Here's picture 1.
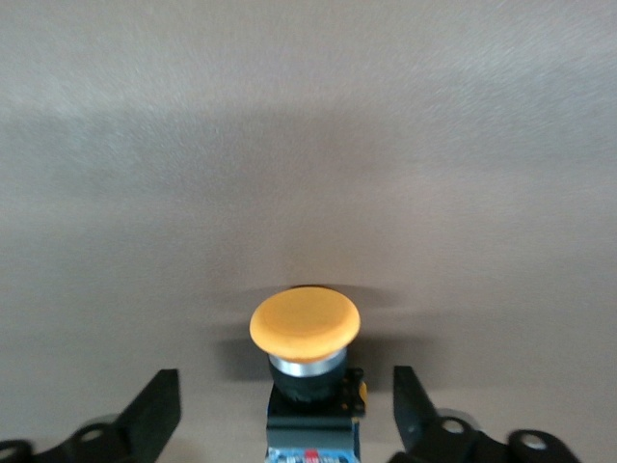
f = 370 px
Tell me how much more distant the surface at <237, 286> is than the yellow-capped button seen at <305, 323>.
23 mm.

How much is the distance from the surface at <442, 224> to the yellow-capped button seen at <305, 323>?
61 mm.

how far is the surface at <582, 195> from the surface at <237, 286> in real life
130 mm.

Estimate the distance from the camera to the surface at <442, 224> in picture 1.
135 mm.

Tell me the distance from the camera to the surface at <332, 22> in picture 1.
119 mm.

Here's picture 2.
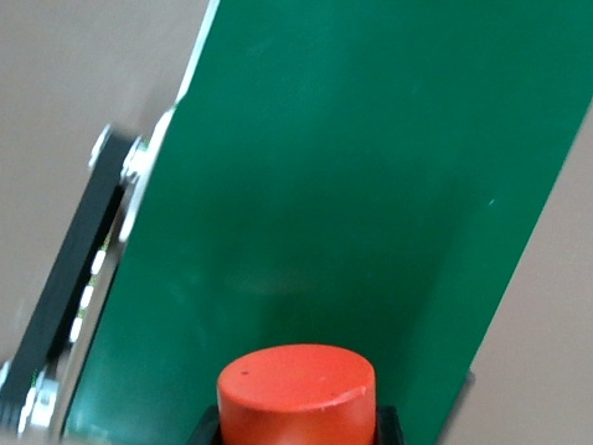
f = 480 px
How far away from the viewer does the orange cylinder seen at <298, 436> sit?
120 mm.

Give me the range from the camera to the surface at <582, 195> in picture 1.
128 mm.

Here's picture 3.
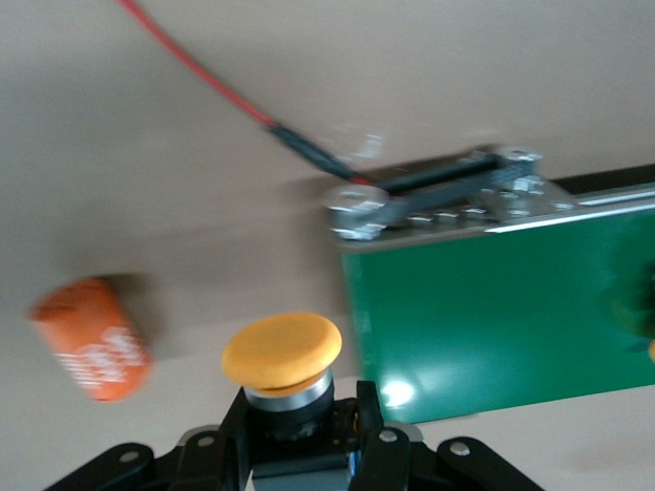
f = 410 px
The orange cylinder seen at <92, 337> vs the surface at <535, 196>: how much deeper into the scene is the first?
37 mm.

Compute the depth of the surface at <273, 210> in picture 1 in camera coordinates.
140 mm.

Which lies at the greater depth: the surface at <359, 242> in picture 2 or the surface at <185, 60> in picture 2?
The surface at <185, 60> in picture 2.

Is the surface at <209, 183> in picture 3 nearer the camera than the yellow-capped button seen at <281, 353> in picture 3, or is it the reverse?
The yellow-capped button seen at <281, 353> in picture 3.

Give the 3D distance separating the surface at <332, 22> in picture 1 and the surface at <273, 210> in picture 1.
66 mm.

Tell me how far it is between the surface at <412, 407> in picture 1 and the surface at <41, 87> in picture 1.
171 mm.

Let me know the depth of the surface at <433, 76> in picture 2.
177 mm.

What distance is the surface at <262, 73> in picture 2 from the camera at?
173 mm.

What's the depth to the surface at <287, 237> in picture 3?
282 mm.

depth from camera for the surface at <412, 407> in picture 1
122 mm.

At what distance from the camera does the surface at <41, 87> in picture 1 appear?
134 mm.

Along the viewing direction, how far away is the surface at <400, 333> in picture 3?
242 mm.

